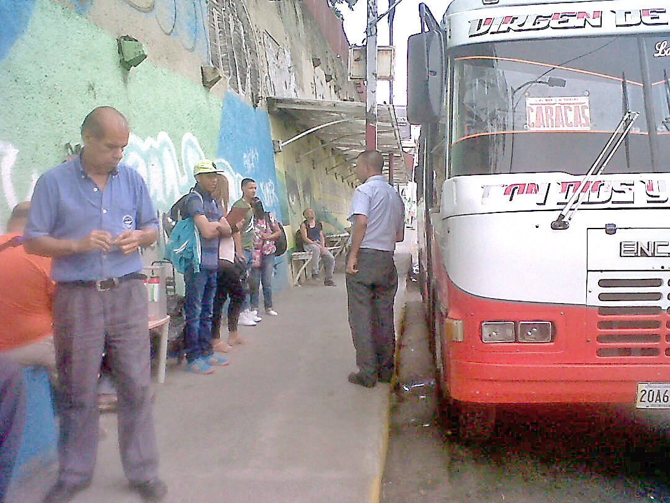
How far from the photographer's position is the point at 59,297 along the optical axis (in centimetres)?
256

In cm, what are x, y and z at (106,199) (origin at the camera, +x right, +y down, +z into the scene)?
(-104, -24, 259)

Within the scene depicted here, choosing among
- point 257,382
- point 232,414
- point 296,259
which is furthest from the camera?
point 296,259

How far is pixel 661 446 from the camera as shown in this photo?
3.78m

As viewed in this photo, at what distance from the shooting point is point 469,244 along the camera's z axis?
10.4 ft

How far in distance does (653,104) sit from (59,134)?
3801 mm

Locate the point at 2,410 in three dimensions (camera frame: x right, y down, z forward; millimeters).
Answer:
(-1117, 532, 1910)

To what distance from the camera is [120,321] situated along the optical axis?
2648mm

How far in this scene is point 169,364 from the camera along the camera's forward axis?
516 centimetres

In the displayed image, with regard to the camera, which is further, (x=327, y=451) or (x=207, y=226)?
(x=207, y=226)

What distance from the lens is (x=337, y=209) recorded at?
16.5m

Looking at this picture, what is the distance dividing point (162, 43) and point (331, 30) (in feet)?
39.9

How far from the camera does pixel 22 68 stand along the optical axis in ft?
11.6

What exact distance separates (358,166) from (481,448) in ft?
8.03

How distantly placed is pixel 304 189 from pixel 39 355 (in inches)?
374

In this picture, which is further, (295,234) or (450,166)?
(295,234)

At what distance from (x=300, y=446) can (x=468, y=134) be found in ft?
6.98

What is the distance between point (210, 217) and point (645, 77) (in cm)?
330

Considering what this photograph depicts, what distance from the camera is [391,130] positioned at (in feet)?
35.2

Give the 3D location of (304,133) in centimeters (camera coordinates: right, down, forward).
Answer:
(-55, -212, 1019)

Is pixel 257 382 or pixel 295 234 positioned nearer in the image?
pixel 257 382

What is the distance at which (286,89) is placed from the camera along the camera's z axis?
431 inches

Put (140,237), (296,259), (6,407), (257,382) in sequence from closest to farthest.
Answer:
(6,407)
(140,237)
(257,382)
(296,259)
